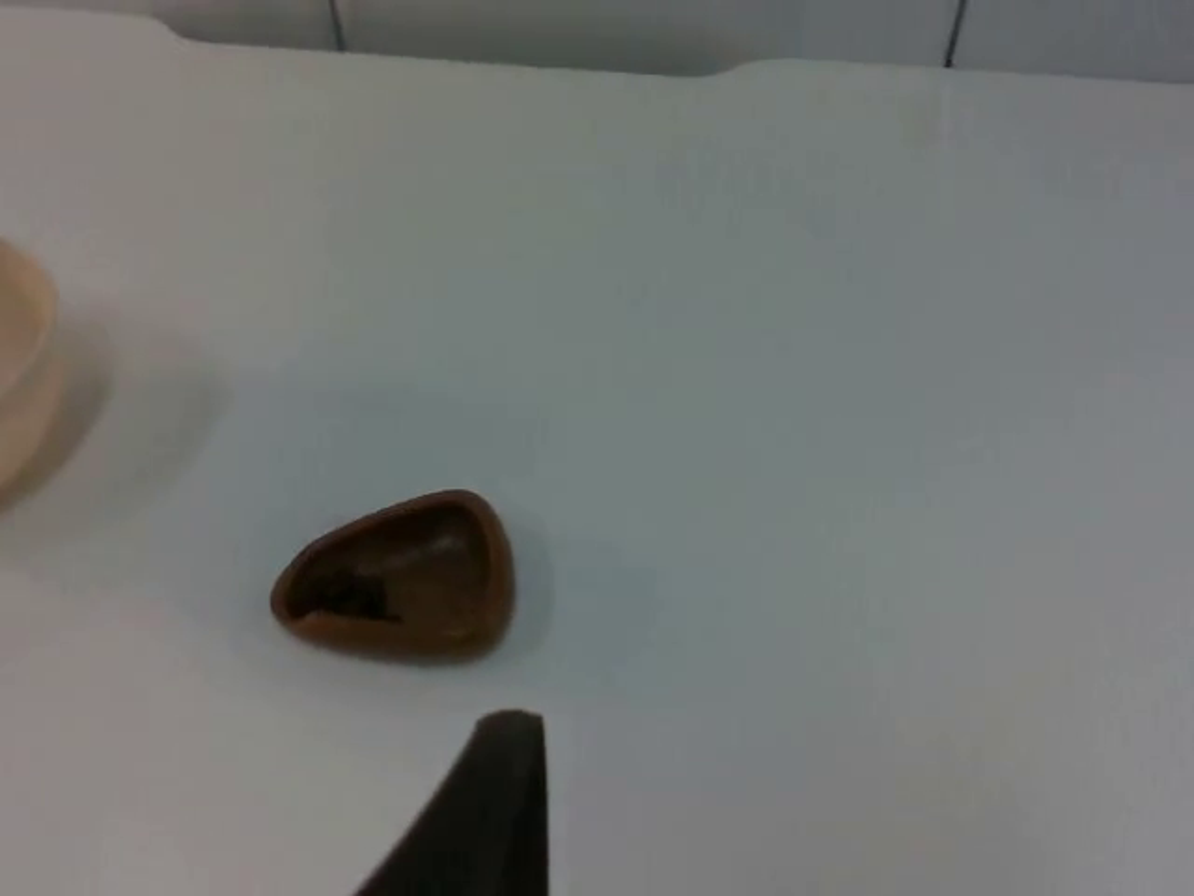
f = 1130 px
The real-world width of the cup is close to 9 cm.
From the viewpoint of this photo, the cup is 47 cm away.
